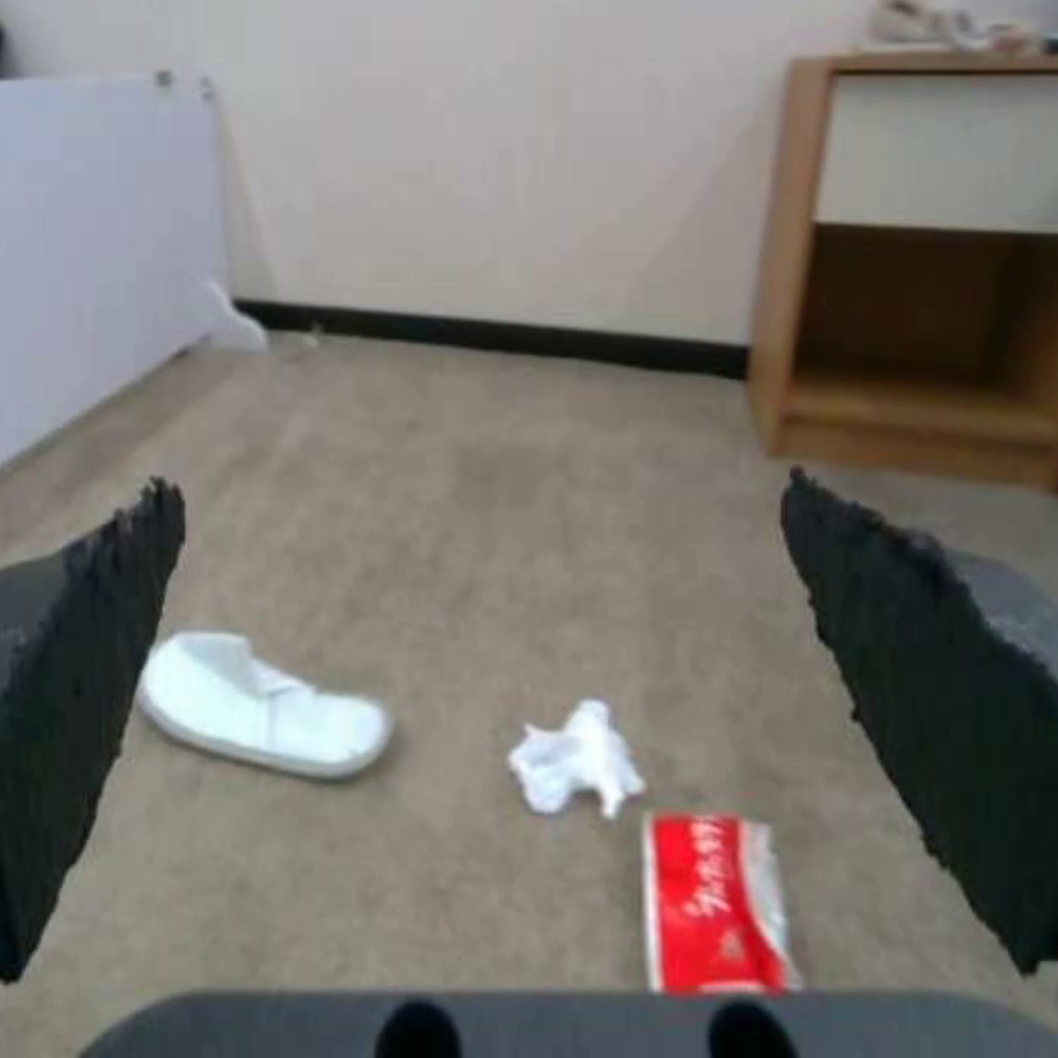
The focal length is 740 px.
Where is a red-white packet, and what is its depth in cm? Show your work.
Location: (719, 898)
Edges: (643, 904), (783, 898)
Apparent span = √((783 − 643)² + (904 − 898)²) = 140 px
Physical span ≈ 9.2 cm
Depth = focal length × physical span / apparent span = 740 × 9.2 / 140 = 48.6 cm
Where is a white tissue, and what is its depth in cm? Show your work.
Location: (573, 758)
Edges: (523, 793), (627, 746)
Apparent span = √((627 − 523)² + (793 − 746)²) = 114 px
Physical span ≈ 9.9 cm
Depth = focal length × physical span / apparent span = 740 × 9.9 / 114 = 64.3 cm
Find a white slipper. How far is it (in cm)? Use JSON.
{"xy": [264, 710], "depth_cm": 67.7}
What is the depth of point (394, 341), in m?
1.582
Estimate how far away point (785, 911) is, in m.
0.542
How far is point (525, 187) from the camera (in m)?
1.417
